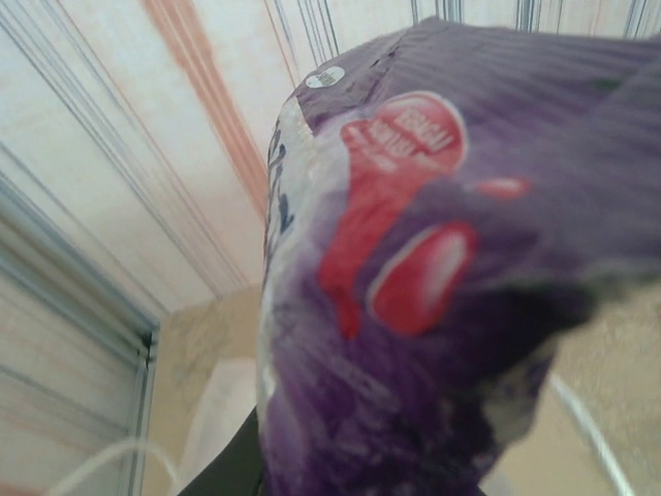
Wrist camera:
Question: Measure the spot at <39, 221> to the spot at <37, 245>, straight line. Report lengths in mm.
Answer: 31 mm

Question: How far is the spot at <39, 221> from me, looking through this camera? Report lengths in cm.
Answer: 49.1 cm

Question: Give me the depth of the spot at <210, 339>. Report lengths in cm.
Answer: 60.2 cm

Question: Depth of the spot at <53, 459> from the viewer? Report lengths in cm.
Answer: 45.5 cm

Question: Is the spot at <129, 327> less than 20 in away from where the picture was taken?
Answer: No

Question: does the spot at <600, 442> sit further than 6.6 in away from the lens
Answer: Yes

